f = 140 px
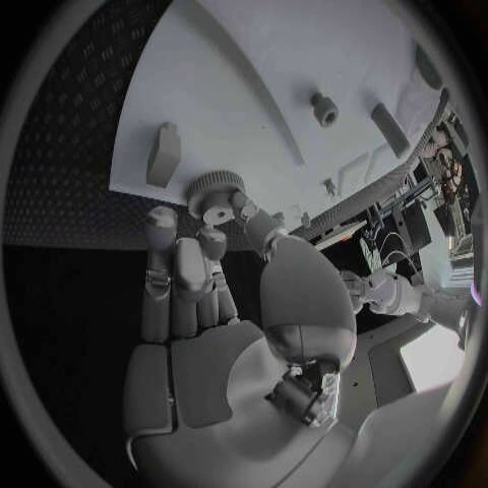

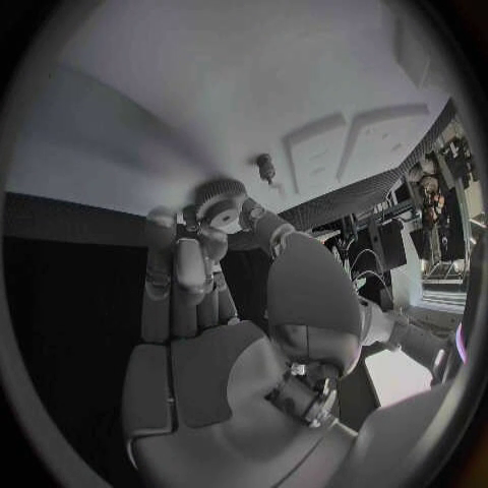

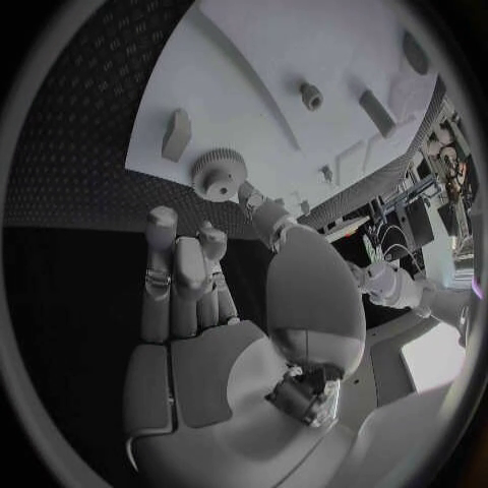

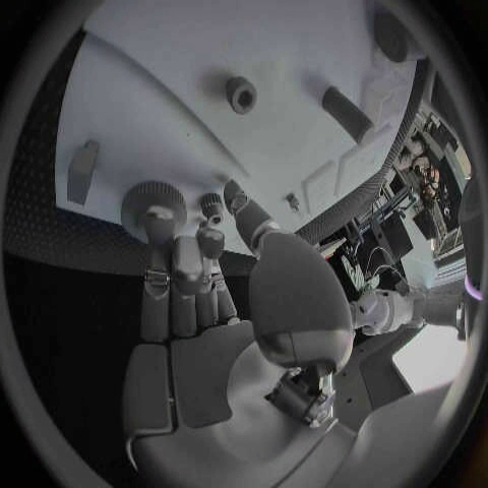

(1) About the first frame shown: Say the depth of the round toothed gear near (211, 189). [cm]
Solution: 11.0 cm
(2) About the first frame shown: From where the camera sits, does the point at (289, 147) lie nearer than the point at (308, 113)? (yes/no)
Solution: No
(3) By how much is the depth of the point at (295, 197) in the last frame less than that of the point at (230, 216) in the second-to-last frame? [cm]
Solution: 8.0 cm
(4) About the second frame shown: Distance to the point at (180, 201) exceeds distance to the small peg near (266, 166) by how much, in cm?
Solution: 3.1 cm
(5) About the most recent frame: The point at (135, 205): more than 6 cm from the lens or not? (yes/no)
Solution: Yes
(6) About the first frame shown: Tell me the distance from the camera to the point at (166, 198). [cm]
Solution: 11.5 cm
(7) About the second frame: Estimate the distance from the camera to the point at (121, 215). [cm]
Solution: 11.9 cm
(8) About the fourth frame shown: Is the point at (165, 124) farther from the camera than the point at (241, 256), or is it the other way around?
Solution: The point at (241, 256)
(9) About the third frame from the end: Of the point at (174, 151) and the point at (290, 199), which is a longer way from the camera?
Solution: The point at (290, 199)
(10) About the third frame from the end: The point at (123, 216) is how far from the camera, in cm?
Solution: 12.3 cm
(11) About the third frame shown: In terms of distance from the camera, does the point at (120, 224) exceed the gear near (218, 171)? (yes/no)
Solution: Yes
